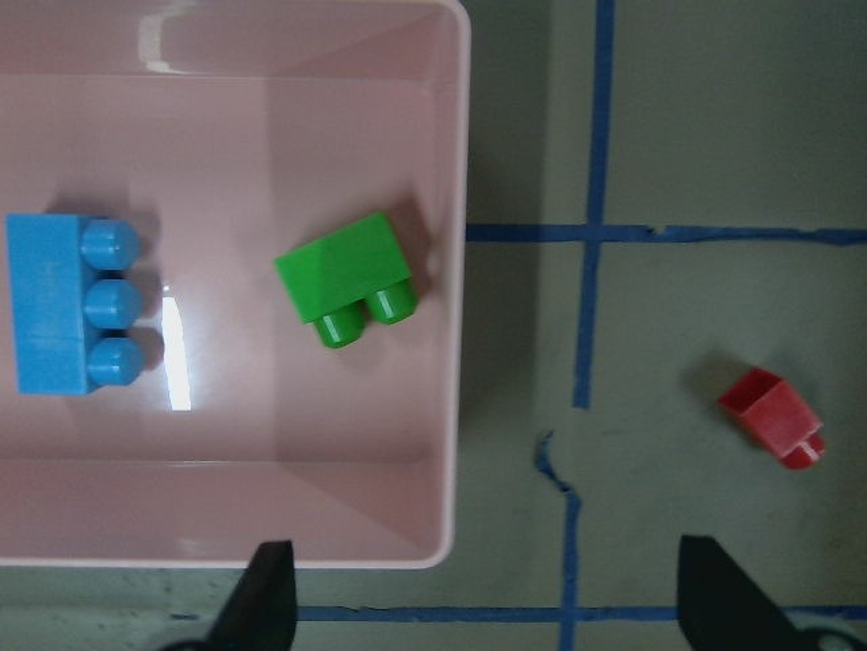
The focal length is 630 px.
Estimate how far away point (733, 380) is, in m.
0.378
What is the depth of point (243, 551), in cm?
28.5
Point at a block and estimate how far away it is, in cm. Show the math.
Location: (73, 304)
Opposite edges: (71, 215), (78, 394)
Size in pixels = √((78 − 71)² + (394 − 215)²) = 179 px
Physical size ≈ 9.3 cm
Distance from the camera = focal length × physical size ÷ size in pixels = 630 × 9.3 ÷ 179 = 32.7 cm
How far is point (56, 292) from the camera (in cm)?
32.4
